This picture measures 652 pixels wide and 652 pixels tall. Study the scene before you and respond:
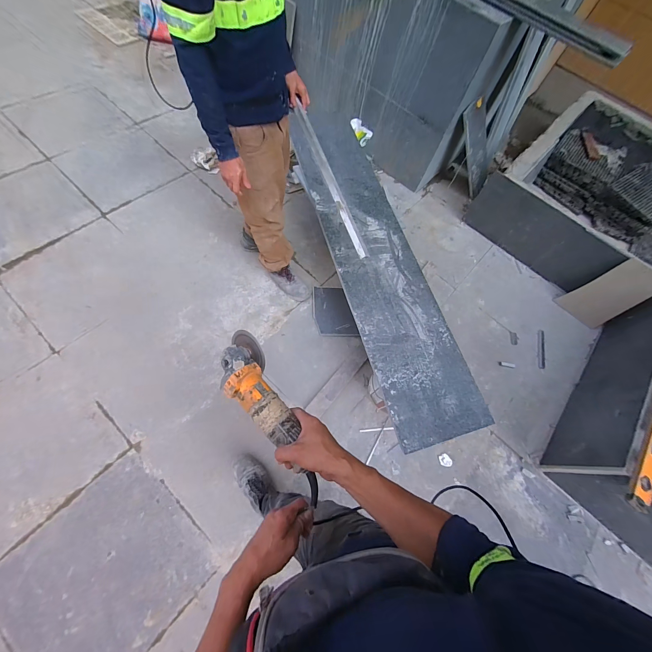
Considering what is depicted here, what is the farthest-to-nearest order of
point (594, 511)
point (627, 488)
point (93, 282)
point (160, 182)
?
point (160, 182) → point (93, 282) → point (594, 511) → point (627, 488)

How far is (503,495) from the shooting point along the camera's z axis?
139.8cm

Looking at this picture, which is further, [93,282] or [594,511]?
[93,282]

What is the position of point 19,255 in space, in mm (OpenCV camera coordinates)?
(-1722, -394, 1620)

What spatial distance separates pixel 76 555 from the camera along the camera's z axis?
1.107 metres

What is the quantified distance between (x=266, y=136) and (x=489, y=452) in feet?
5.773

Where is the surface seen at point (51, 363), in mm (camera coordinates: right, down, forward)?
(-1327, 181, 1395)

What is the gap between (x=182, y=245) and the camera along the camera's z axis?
5.916ft

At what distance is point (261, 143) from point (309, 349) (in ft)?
3.191

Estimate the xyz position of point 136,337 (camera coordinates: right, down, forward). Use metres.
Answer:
(-0.975, 0.059, 1.481)

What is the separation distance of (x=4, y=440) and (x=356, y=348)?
1642 millimetres

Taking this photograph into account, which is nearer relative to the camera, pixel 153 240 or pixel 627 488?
pixel 627 488

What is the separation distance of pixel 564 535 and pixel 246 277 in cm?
207.2

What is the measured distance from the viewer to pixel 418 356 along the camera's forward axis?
1.238 metres

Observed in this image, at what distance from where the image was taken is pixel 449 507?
1271mm

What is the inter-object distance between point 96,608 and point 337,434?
1.095 m

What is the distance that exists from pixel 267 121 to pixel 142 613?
1858mm

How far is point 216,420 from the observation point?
1357mm

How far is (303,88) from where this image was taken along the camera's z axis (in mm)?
1127

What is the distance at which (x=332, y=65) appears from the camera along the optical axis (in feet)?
6.904

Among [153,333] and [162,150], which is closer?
[153,333]

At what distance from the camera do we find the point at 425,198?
2.281 metres

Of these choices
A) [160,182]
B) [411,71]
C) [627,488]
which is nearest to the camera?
[627,488]
